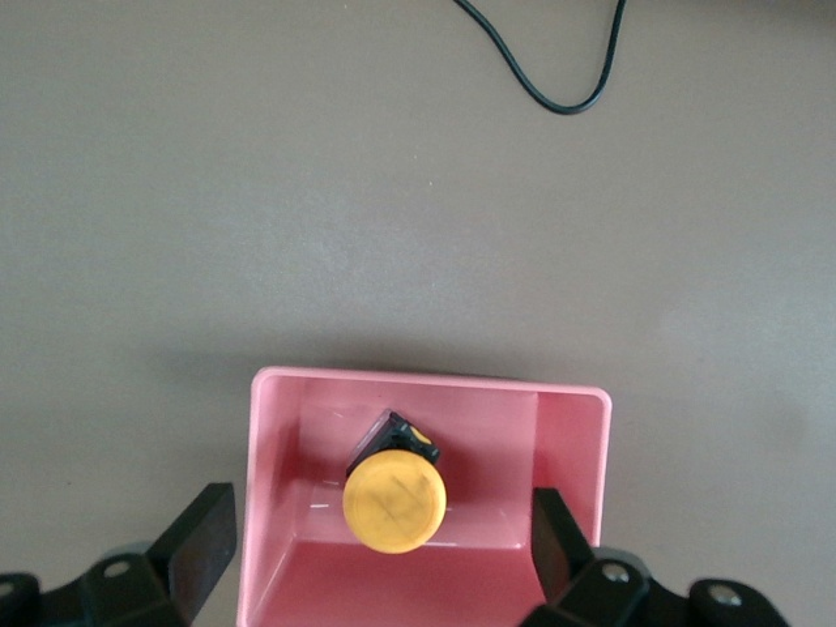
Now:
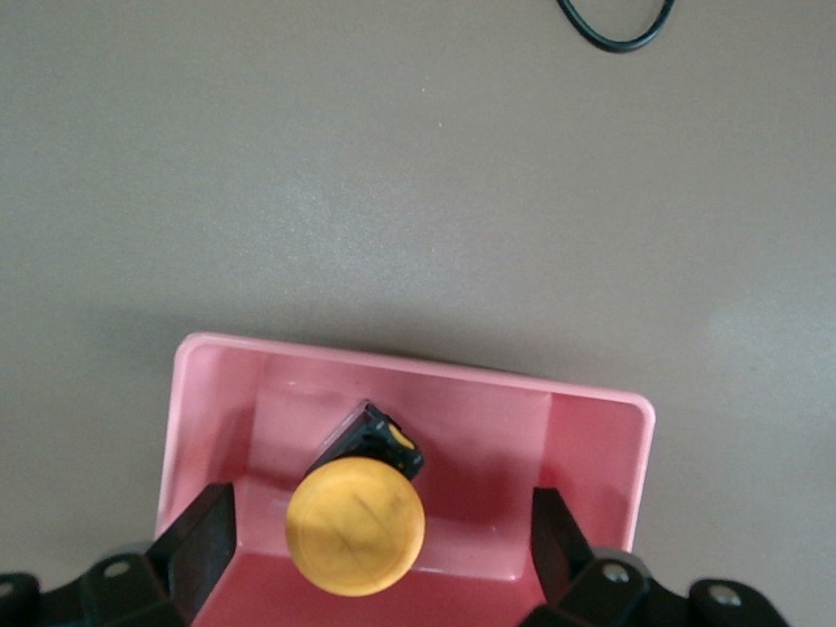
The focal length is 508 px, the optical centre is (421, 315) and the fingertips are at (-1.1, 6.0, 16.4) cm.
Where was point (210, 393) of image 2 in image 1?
[272, 412]
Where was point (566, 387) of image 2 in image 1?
[548, 386]
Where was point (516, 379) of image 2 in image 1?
[508, 383]
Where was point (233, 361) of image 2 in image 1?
[284, 386]
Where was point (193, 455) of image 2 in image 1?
[266, 459]
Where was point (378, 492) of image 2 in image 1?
[410, 474]
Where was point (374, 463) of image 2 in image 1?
[405, 453]
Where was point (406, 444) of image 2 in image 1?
[425, 441]
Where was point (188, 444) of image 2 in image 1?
[263, 451]
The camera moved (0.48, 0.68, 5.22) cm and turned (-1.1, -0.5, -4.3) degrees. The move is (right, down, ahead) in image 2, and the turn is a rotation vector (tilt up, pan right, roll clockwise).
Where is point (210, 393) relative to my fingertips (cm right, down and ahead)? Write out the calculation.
In image 1: (272, 412)
Lens distortion: small
With the camera's turn undone = (272, 412) rotated by (1.1, 0.5, 4.3) degrees = (271, 391)
Parallax in x = 271 - 210 = 61 px
Pixels from centre = 271 - 421 = -150 px
Depth = (focal length * move right - pixels from centre * move ahead) / parallax = (508 * 0.48 - (-150) * 5.22) / 61 = (243.84 - (-783)) / 61 = 1026.84 / 61 = 16.8 cm
Right of the camera = (x - centre x) * depth / focal length = (210 - 421) * 16.8 / 508 = -7.0 cm
Down from the camera = (y - centre y) * depth / focal length = (393 - 315) * 16.8 / 508 = 2.6 cm
From the fingertips = (right, down, depth) - fingertips = (-7.0, 2.6, 16.8) - (-1.1, 6.0, 16.4) = (-5.9, -3.4, 0.4) cm
Would the fingertips close on that exact spot? no
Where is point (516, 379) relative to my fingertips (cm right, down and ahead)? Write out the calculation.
In image 1: (508, 383)
Lens distortion: small
With the camera's turn undone = (508, 383) rotated by (1.1, 0.5, 4.3) degrees = (507, 380)
Parallax in x = 507 - 516 = -9 px, too small to triangulate
Depth ~ 16.8 cm
Right of the camera = (x - centre x) * depth / focal length = (516 - 421) * 16.8 / 508 = 3.1 cm
Down from the camera = (y - centre y) * depth / focal length = (379 - 315) * 16.8 / 508 = 2.1 cm
From the fingertips = (right, down, depth) - fingertips = (3.1, 2.1, 16.8) - (-1.1, 6.0, 16.4) = (4.2, -3.9, 0.4) cm
Would the fingertips close on that exact spot? no
